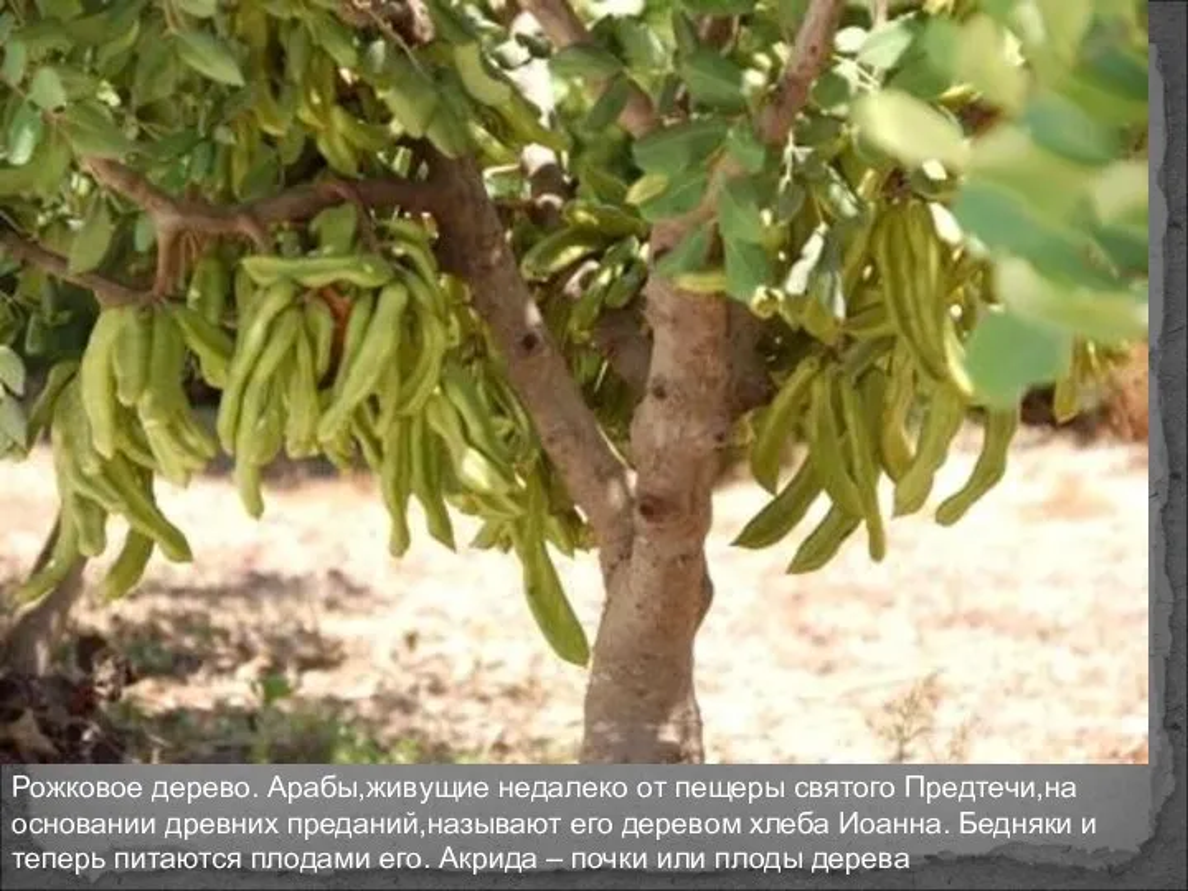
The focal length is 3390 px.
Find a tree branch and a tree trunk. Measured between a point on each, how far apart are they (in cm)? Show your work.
Tree branch: pixel (532, 353), depth: about 298.3 cm
Tree trunk: pixel (647, 669), depth: about 313.0 cm
Gap across the image: about 30.5 cm
Depth gap = 313.0 - 298.3 = 14.7 cm
Straight-line distance = sqrt(gap across the image^2 + depth gap^2) = sqrt(30.5^2 + 14.7^2) = 33.9 cm
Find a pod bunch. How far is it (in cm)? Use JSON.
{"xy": [881, 400], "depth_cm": 283.1}
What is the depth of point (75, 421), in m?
2.852
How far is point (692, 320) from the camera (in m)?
2.852
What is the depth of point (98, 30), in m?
2.656
